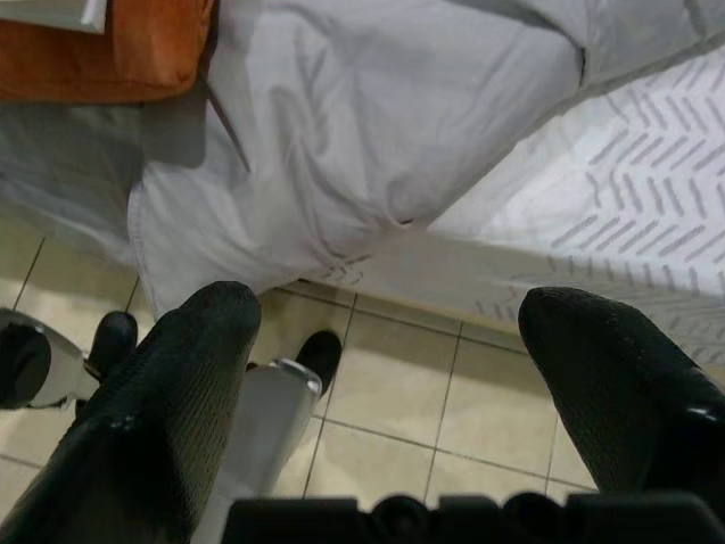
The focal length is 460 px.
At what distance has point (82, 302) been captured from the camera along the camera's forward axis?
0.746 metres

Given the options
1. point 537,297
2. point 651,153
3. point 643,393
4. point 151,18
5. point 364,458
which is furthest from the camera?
point 364,458

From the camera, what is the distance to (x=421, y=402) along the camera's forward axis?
722 mm

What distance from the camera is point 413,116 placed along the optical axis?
0.293 metres

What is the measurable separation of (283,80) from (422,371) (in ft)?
1.780

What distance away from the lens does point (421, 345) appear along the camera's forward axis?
738 millimetres

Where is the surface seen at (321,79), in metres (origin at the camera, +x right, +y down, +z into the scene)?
(-0.026, -0.125, 0.294)

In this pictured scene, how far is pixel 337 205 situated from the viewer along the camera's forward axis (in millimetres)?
319

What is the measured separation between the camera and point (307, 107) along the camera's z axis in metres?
0.296

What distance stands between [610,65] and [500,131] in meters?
0.102

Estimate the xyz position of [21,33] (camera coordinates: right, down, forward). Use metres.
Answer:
(-0.184, -0.129, 0.246)

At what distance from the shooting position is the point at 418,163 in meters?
0.298

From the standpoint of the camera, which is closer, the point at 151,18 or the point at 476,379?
the point at 151,18

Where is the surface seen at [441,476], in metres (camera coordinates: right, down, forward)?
(0.120, 0.312, 0.700)

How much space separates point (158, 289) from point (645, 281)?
394 millimetres

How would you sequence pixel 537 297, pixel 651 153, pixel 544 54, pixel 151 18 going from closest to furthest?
pixel 537 297 → pixel 151 18 → pixel 544 54 → pixel 651 153

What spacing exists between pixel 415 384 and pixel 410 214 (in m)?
0.466

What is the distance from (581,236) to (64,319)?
766mm

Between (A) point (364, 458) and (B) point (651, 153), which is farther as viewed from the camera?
(A) point (364, 458)

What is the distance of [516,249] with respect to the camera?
353 millimetres

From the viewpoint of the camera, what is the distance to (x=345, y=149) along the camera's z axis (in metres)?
0.302

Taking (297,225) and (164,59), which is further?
(297,225)

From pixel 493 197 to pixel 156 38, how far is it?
238 millimetres
